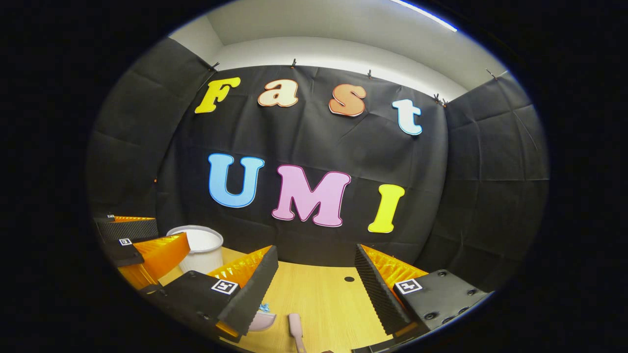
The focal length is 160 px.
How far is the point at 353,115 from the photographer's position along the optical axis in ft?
2.69

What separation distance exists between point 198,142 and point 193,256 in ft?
2.62

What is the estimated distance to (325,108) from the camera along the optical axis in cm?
81.7

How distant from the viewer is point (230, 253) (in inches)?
30.35

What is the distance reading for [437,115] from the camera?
2.626 feet

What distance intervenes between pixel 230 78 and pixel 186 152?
26.88 inches

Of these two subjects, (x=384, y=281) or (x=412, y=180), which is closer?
(x=384, y=281)

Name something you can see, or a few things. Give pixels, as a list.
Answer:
- ceiling light strip (425,13)
- light wooden desktop (319,304)
- plain white wall (314,51)

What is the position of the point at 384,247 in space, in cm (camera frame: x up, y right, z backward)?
(-48.1, 43.8, -83.2)

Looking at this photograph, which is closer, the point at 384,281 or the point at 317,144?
the point at 384,281

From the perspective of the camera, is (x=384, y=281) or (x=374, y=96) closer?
(x=384, y=281)

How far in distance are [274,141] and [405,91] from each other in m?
0.99

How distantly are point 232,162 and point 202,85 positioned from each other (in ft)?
2.79

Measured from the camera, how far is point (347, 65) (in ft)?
2.73

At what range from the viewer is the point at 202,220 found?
0.82 m

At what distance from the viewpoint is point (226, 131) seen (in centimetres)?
80.3

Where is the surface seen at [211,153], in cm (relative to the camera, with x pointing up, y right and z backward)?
(19.1, -64.2, -80.4)

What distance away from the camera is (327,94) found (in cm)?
81.6
